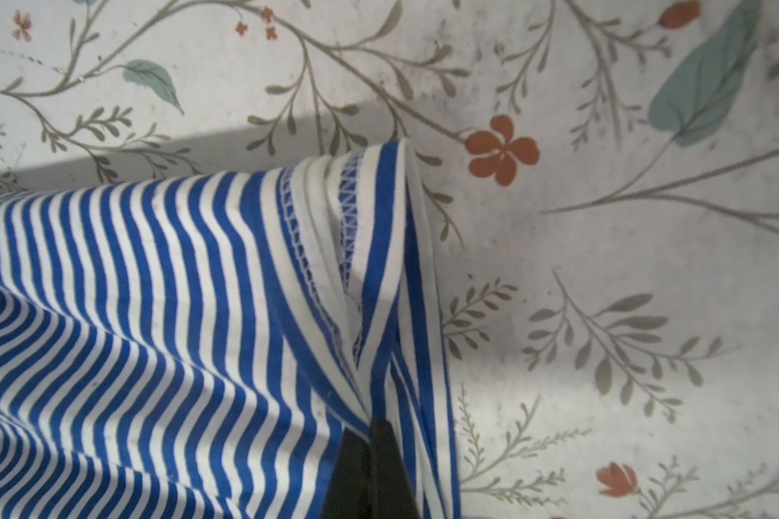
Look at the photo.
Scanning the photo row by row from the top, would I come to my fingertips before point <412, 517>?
yes
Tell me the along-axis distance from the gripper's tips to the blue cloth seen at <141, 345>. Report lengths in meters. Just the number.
0.046
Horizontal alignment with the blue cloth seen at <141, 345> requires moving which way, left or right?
left
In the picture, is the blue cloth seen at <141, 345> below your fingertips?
no
